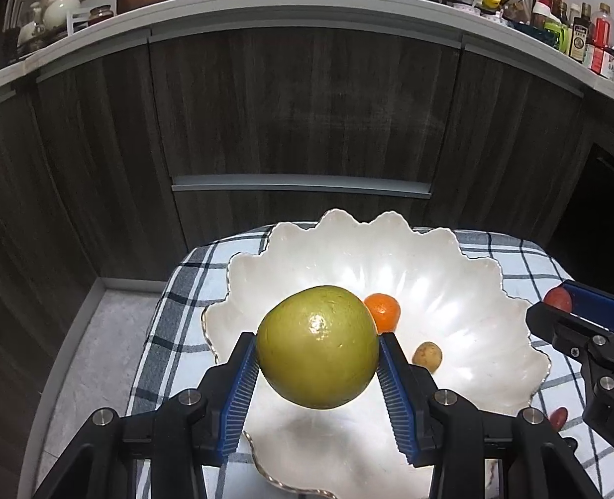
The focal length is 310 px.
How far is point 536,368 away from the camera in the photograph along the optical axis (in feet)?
0.601

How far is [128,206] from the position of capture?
2.207 ft

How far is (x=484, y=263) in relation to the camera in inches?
10.81

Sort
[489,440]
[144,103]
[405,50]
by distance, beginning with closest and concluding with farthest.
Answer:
1. [489,440]
2. [405,50]
3. [144,103]

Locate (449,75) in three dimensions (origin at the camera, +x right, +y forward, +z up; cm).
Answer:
(26.3, 46.4, 33.1)

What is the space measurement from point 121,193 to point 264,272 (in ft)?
1.906

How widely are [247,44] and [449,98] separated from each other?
15.29 inches

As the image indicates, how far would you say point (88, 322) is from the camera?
79.8 cm

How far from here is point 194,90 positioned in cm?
50.0

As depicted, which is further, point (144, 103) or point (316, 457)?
point (144, 103)

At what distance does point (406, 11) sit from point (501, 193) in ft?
1.549

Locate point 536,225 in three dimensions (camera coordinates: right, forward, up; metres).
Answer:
(0.635, 0.673, 0.074)

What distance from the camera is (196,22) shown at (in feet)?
1.344

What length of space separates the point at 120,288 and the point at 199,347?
819mm

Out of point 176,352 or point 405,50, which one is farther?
point 405,50

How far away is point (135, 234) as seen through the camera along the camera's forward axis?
734mm

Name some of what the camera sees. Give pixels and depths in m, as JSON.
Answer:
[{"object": "large green round fruit", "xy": [317, 345], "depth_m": 0.095}, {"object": "blue-and-white checked cloth", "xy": [181, 302], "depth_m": 0.299}]

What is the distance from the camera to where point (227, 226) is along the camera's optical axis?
713mm
